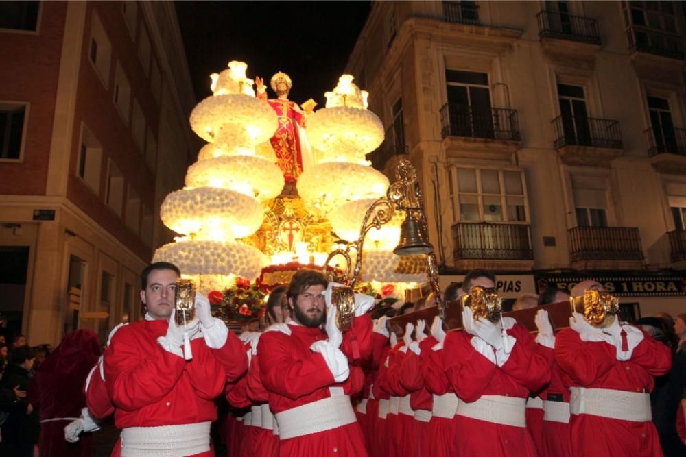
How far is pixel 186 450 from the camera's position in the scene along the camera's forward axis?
2922mm

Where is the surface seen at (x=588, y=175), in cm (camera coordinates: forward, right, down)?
(1591, 728, -156)

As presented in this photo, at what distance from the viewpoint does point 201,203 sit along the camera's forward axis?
608cm

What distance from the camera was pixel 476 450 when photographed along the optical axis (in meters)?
3.41

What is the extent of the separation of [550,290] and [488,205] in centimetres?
1085

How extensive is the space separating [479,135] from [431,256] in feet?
37.6

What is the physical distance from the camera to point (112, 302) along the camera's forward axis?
1510 centimetres

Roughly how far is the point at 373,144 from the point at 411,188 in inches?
107

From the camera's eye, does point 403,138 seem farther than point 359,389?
Yes

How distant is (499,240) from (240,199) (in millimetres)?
9864

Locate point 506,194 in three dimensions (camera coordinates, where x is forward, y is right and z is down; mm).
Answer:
(15031, 4574, -959)

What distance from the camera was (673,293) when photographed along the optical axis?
50.8 ft

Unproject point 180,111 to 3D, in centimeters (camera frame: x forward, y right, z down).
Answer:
(2498, -754, -545)

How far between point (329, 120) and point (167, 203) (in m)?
2.39

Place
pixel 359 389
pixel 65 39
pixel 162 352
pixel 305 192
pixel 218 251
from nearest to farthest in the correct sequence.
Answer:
pixel 162 352 → pixel 359 389 → pixel 218 251 → pixel 305 192 → pixel 65 39

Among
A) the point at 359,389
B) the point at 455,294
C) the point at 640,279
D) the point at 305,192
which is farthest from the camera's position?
the point at 640,279

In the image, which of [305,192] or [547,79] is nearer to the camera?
[305,192]

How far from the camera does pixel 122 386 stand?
2.77 m

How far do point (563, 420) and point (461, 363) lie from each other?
154cm

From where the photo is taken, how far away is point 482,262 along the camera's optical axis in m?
14.1

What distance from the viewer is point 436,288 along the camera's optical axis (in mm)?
4301

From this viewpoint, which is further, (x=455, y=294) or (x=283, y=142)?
(x=283, y=142)

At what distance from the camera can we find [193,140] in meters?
29.7
